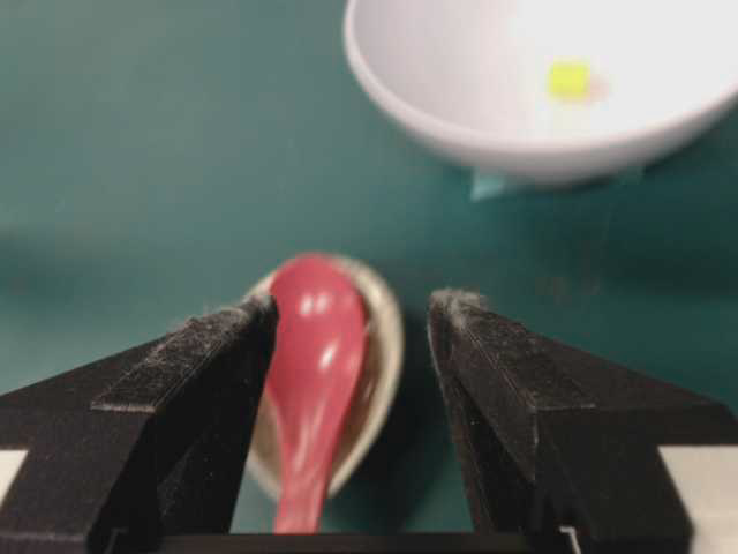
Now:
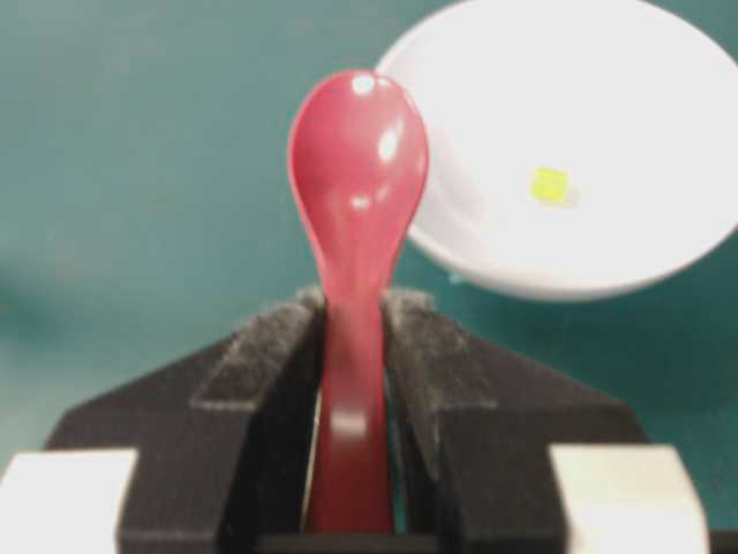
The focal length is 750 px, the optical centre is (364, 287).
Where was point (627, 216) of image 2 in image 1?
[662, 93]
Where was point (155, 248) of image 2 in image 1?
[158, 202]
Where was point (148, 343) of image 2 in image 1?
[151, 293]
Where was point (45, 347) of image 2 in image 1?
[48, 309]
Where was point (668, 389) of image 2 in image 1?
[732, 274]
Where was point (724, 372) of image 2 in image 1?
out of view
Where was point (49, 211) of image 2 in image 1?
[53, 182]
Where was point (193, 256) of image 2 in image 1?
[197, 205]
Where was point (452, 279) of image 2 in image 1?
[473, 193]
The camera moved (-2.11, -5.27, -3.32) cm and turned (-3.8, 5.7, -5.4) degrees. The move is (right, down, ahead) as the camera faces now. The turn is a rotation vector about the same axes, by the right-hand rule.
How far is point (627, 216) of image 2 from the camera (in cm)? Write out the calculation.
Match in image 1: (662, 93)
Lens distortion: small
Without the rotation = (662, 93) rotated by (3.8, -5.7, 5.4) degrees = (602, 72)
Shift in y = 72 − 216 = -144 px
Pixels from centre = 72 − 287 = -215 px
Depth = (focal length × move down − pixels from centre × move ahead) / shift = (750 × (-5.27) − (-215) × (-3.32)) / (-144) = (-3952.5 − 713.8) / (-144) = -4666.3 / (-144) = 32.4 cm
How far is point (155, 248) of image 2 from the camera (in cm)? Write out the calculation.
Match in image 1: (158, 202)
Lens distortion: small
Without the rotation = (158, 202) rotated by (3.8, -5.7, 5.4) degrees = (84, 124)
Shift in y = 124 − 248 = -124 px
Pixels from centre = 124 − 287 = -163 px
Depth = (focal length × move down − pixels from centre × move ahead) / shift = (750 × (-5.27) − (-163) × (-3.32)) / (-124) = (-3952.5 − 541.16) / (-124) = -4493.66 / (-124) = 36.2 cm
